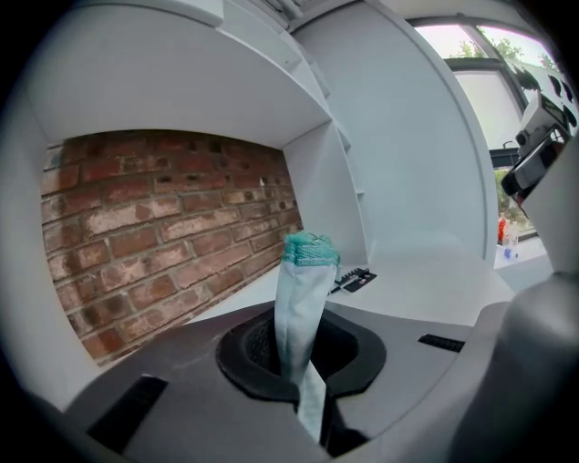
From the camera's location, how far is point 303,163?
48.6 cm

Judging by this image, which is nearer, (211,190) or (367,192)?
(211,190)

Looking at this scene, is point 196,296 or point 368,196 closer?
point 196,296

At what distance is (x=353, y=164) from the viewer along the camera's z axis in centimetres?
63.2

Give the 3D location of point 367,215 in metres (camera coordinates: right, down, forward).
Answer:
(0.394, -0.080, 0.638)

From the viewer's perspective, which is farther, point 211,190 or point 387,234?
point 387,234

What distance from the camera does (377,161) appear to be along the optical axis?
59.7 centimetres

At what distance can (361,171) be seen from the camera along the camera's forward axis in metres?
0.629

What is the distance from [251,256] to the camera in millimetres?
458

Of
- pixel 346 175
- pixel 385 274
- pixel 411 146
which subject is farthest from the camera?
pixel 411 146

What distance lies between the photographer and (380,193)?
62.6 centimetres

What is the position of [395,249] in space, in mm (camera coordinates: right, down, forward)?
(418, 71, 467)

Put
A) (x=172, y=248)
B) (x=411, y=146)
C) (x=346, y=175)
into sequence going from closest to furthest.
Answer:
(x=172, y=248) → (x=346, y=175) → (x=411, y=146)

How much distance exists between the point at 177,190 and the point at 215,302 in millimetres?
319

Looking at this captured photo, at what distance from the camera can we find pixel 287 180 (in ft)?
2.224

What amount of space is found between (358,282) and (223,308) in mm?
343

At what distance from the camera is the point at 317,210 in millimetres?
503

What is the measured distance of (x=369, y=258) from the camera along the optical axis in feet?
1.534

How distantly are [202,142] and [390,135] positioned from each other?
858 mm

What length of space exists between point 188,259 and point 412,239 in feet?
2.718

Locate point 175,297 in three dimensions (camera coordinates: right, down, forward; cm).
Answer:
(-27.5, 15.9, 26.2)

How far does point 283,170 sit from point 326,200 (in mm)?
316

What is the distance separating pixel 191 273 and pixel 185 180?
24.7 cm
